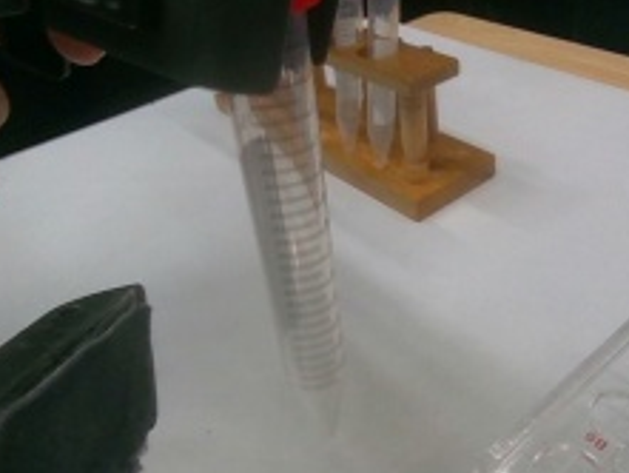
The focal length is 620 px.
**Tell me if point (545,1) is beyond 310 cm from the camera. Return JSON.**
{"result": false}

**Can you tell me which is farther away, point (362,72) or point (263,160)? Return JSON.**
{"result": "point (362,72)"}

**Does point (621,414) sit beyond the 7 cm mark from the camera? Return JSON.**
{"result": true}

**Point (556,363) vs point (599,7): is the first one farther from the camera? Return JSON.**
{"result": false}

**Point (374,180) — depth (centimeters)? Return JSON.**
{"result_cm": 37.4}

